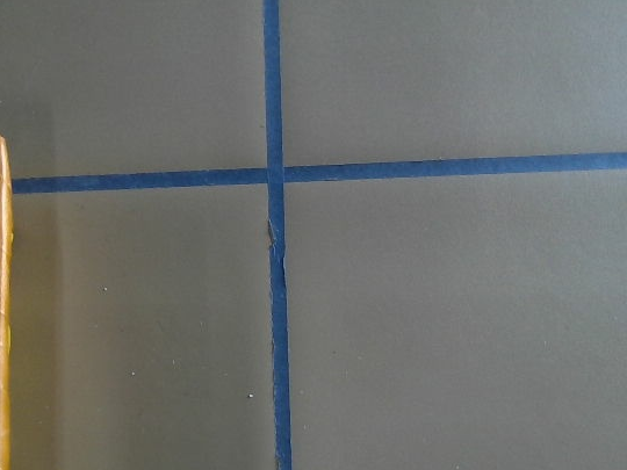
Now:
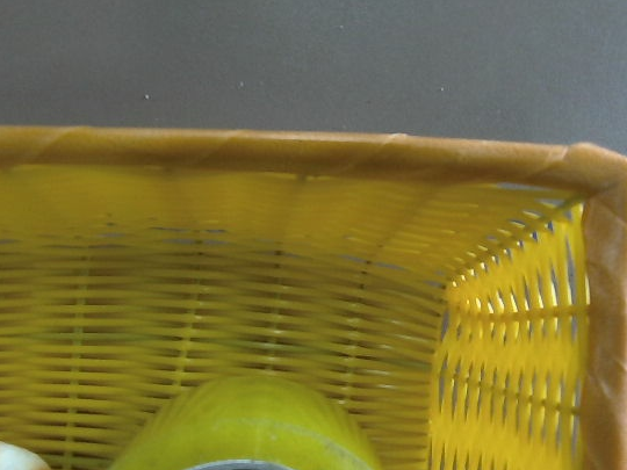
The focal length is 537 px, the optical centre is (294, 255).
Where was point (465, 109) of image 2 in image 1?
[14, 112]
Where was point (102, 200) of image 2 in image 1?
out of view
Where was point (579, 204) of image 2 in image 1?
out of view
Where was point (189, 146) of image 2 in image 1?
out of view
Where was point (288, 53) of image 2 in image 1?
out of view
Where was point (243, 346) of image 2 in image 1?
out of view
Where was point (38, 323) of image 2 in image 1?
out of view
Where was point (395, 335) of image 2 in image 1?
out of view
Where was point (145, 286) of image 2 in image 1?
out of view
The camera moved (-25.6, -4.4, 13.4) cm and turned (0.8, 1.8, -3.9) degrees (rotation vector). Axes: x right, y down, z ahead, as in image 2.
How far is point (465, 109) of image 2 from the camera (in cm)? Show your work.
Same point in image 1: (14, 112)
Lens distortion: small
Without the rotation = (14, 112) rotated by (-0.8, -1.8, 3.9) degrees = (4, 98)
Shift in x = 4 - 465 = -461 px
Pixels from centre = 4 - 294 = -290 px
Depth = (focal length * move right - pixels from centre * move ahead) / shift = (537 * (-25.6) - (-290) * 13.4) / (-461) = (-13747.2 - (-3886)) / (-461) = -9861.2 / (-461) = 21.4 cm
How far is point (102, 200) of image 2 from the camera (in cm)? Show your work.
Same point in image 1: out of view, so can't triangulate
Depth ≈ 16.9 cm
